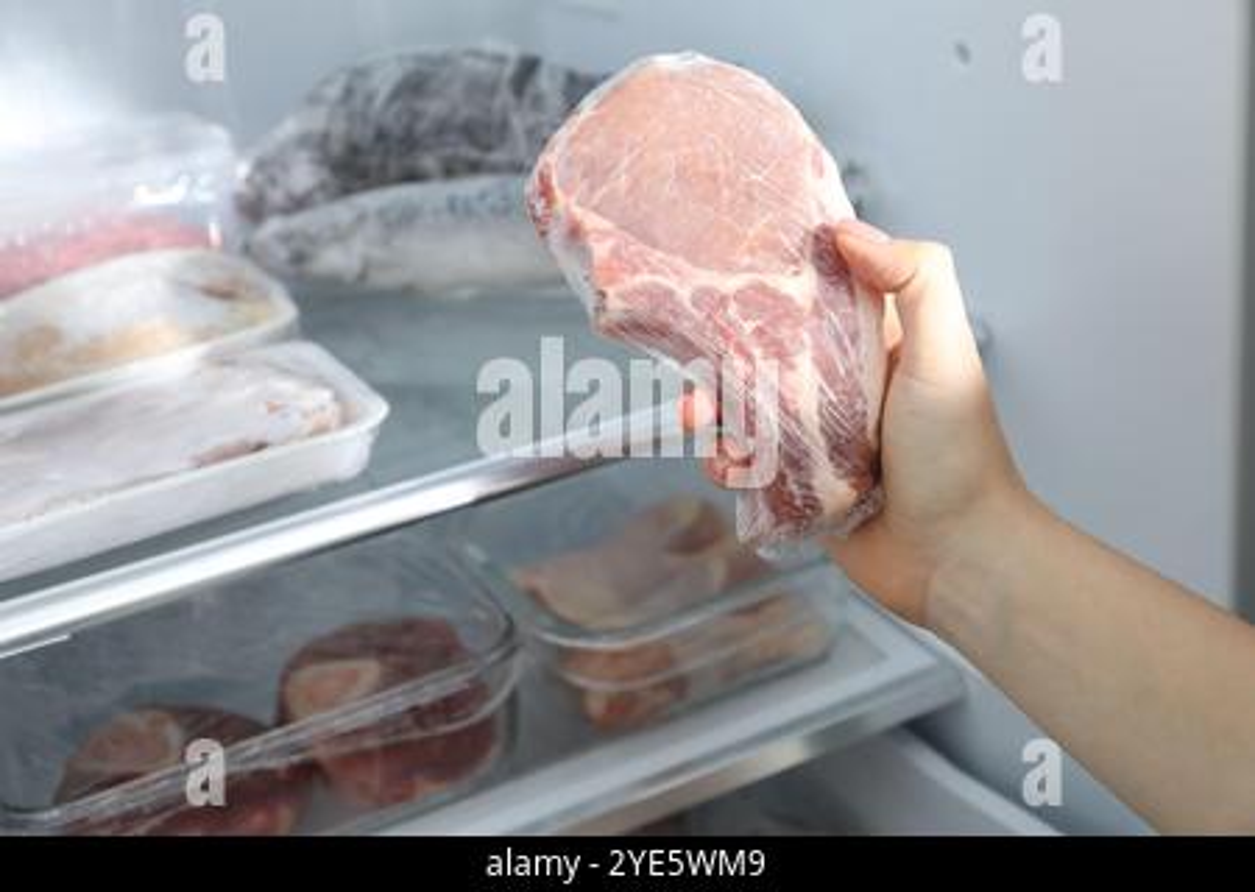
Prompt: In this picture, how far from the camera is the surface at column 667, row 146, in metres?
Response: Approximately 1.036 metres.

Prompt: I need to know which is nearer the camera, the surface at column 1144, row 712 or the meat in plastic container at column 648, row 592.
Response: The surface at column 1144, row 712.

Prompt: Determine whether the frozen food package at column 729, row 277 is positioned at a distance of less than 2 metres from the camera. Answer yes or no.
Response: Yes.

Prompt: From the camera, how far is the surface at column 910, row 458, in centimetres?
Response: Approximately 107.9 centimetres.

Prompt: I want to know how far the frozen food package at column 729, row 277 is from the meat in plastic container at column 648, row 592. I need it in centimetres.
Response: Approximately 39.9 centimetres.

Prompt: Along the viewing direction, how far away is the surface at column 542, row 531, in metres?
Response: Approximately 1.481 metres.

